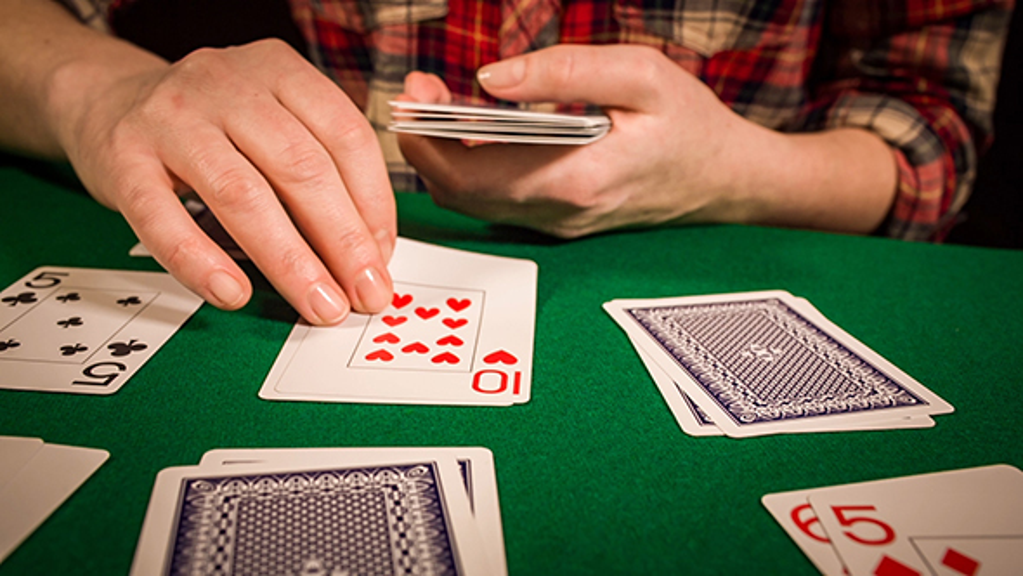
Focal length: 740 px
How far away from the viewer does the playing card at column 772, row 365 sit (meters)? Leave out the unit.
0.191
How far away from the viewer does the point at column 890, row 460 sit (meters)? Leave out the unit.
0.162
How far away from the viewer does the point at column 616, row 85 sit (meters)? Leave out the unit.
0.236
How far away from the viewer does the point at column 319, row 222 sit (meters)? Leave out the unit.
0.193
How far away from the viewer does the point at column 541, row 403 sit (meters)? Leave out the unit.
0.172
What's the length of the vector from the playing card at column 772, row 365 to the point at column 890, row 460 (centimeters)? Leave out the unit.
3.7
